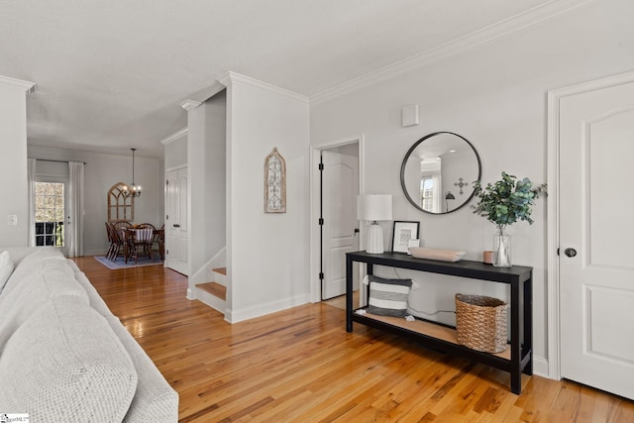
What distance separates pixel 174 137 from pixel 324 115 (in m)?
3.47

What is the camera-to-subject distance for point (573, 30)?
90.4 inches

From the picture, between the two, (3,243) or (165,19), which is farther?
(3,243)

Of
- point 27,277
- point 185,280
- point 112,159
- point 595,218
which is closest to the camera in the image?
point 27,277

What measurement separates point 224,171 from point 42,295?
3.84 metres

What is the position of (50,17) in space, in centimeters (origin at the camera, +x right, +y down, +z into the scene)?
(-193, -141, 247)

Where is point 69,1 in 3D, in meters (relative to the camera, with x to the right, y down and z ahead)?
(-1.66, -1.41, 2.30)

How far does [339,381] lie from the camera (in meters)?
2.35

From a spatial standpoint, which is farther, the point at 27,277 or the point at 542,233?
the point at 542,233

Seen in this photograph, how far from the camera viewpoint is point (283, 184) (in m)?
4.03

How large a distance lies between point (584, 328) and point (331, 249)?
2.68 metres

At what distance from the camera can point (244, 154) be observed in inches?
145

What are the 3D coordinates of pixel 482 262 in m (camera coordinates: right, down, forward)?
(1.30, 0.40, 2.67)

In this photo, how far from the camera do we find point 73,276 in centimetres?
162

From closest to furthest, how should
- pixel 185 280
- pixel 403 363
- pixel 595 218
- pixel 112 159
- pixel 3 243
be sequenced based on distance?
pixel 595 218 → pixel 403 363 → pixel 3 243 → pixel 185 280 → pixel 112 159

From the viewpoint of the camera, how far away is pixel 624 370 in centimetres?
211

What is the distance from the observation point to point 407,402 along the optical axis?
210cm

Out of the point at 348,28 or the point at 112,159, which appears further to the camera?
the point at 112,159

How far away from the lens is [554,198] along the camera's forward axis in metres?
2.37

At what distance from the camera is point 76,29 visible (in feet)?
8.68

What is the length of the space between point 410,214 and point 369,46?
1542 mm

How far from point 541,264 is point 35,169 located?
30.5 ft

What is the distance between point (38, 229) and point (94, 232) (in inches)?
43.1
